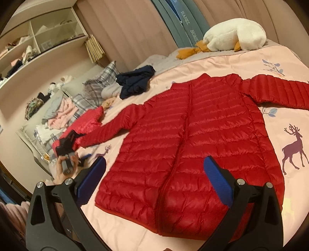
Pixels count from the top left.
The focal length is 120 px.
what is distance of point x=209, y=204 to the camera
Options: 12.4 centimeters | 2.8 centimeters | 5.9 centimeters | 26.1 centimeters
12.4 centimeters
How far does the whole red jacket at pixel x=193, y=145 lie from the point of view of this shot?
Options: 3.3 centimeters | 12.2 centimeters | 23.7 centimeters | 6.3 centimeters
23.7 centimeters
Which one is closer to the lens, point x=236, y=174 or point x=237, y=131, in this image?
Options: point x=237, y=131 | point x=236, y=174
point x=236, y=174
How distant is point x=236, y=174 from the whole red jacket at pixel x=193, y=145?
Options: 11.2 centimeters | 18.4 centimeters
11.2 centimeters
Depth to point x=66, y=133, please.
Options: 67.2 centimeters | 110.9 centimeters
67.2 centimeters
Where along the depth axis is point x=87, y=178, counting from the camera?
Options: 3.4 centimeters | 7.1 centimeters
7.1 centimeters
